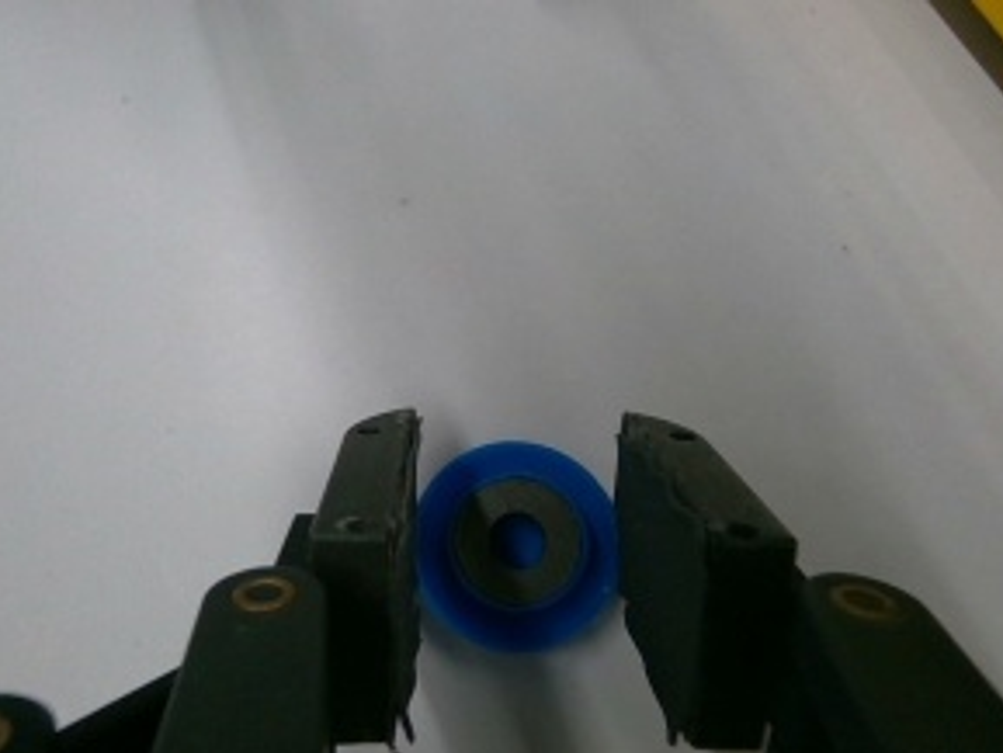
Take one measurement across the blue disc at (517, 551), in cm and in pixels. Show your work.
Physical size ≈ 2.4 cm
Edges: (517, 442), (517, 650)
Size in pixels = 650 - 442 = 208 px
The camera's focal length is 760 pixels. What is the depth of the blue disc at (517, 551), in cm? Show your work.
Depth = focal length × physical size / size in pixels = 760 × 2.4 / 208 = 8.8 cm
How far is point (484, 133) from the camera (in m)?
0.140
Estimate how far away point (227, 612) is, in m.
0.064
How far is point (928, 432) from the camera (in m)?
0.118
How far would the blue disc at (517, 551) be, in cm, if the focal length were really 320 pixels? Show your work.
Depth = focal length × physical size / size in pixels = 320 × 2.4 / 208 = 3.7 cm
